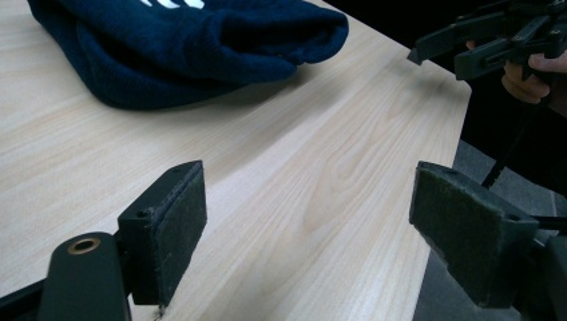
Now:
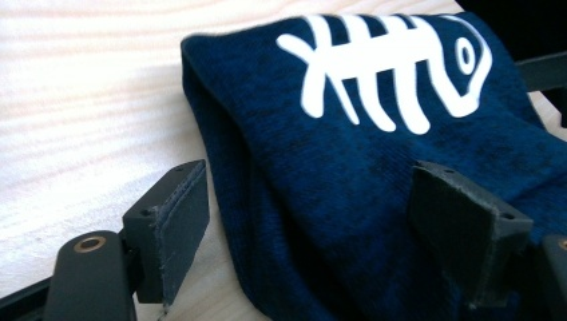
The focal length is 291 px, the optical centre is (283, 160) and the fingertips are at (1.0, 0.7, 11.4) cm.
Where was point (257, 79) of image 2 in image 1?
out of view
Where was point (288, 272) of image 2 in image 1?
[113, 66]
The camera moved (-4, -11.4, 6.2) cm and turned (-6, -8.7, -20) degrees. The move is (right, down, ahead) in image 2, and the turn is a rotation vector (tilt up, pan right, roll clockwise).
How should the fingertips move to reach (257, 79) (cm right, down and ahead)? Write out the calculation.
Same point in image 1: out of view, so can't triangulate
Depth by eye ≈ 10.6 cm
Right of the camera = (x - centre x) · depth / focal length = (257 - 283) · 10.6 / 291 = -0.9 cm
Down from the camera = (y - centre y) · depth / focal length = (79 - 160) · 10.6 / 291 = -3.0 cm
Offset = (right, down, depth) - fingertips = (-0.9, -3.0, 10.6) - (1.0, 0.7, 11.4) = (-1.9, -3.7, -0.8) cm
Between the fingers? no
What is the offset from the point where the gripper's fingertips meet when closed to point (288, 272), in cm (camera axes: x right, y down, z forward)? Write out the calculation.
Same point in image 1: (113, 66)
Lens distortion: small
Without the rotation = (113, 66) rotated by (6, 8.7, 20) degrees = (206, -6)
Parallax in y = -6 - 272 = -278 px
Pixels from centre = -6 - 160 = -166 px
Depth = (focal length · move down - pixels from centre · move ahead) / parallax = (291 · (-11.4) - (-166) · 6.2) / (-278) = (-3317.4 - (-1029.2)) / (-278) = -2288.2 / (-278) = 8.2 cm
Right of the camera = (x - centre x) · depth / focal length = (288 - 283) · 8.2 / 291 = 0.1 cm
Down from the camera = (y - centre y) · depth / focal length = (272 - 160) · 8.2 / 291 = 3.2 cm
Offset = (right, down, depth) - fingertips = (0.1, 3.2, 8.2) - (1.0, 0.7, 11.4) = (-0.9, 2.5, -3.2) cm
Between the fingers? maybe
